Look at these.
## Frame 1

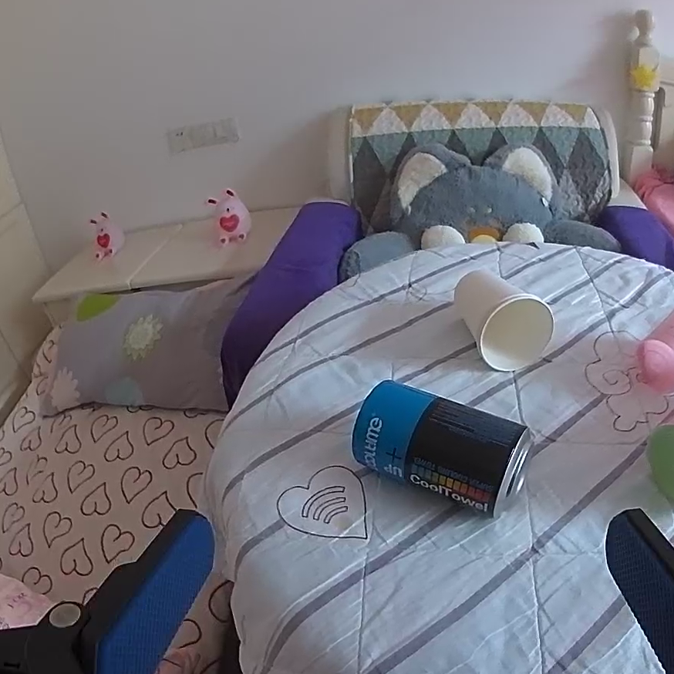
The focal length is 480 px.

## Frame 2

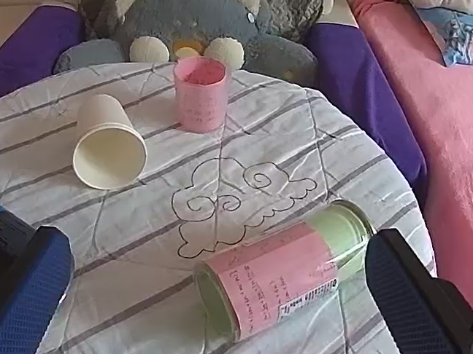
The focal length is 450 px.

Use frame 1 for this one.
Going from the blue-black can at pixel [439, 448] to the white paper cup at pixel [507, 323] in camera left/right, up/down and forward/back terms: 6.8 centimeters right, 9.3 centimeters up and 11.2 centimeters forward.
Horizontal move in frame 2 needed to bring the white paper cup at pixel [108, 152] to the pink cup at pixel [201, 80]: right.
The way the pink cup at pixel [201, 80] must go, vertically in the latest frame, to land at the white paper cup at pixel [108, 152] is down.
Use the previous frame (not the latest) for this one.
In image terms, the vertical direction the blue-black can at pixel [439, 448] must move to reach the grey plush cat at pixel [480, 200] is up.
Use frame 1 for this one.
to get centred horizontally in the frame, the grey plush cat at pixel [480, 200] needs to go left.
